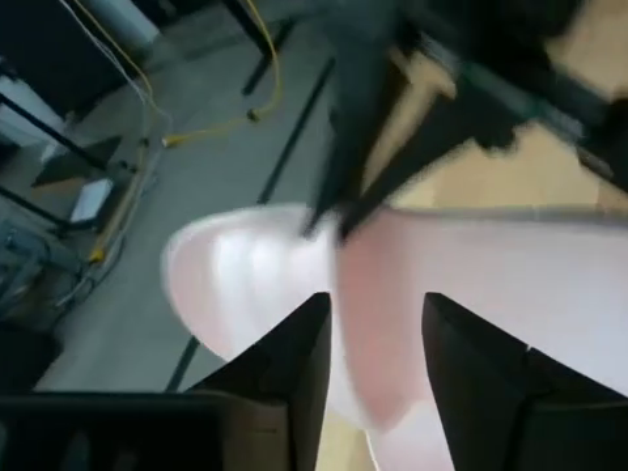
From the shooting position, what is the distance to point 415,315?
0.202 m

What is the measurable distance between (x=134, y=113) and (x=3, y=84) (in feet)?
3.548

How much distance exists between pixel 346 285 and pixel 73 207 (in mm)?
3654

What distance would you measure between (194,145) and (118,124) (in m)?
1.607

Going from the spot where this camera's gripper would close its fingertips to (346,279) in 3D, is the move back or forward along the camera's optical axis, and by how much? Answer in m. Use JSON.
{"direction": "forward", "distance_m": 0.064}

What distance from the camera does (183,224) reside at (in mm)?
2515

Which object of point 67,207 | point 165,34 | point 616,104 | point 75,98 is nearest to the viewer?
point 616,104

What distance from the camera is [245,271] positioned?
200mm

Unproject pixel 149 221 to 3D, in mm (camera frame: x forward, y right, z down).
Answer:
(2770, -1040, -87)

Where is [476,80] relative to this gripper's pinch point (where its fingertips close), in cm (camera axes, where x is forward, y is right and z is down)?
(2.1, 3.4, -6.9)

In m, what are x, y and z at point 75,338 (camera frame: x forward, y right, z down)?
(2.542, -1.386, 0.600)

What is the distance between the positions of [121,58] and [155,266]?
2.671 m

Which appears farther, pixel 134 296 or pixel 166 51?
pixel 166 51

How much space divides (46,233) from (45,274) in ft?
1.449

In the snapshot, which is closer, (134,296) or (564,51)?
(564,51)

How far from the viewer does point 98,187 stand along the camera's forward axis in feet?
10.485

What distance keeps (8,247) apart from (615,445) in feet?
11.170

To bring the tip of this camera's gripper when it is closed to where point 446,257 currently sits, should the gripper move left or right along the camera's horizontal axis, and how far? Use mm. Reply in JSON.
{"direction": "right", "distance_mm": 45}

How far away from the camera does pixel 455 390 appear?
8.1 cm

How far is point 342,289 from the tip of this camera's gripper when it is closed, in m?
0.061

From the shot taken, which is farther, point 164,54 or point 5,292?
point 164,54

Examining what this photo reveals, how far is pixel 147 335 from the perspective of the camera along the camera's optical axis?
215.6 cm

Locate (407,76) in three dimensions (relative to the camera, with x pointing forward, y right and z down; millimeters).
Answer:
(158, 36, -60)

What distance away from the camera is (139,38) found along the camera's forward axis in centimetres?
494.2

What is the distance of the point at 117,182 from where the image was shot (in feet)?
11.026

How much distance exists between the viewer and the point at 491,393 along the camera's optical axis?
0.066 meters

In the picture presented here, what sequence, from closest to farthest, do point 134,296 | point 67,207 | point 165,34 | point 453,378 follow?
1. point 453,378
2. point 134,296
3. point 67,207
4. point 165,34
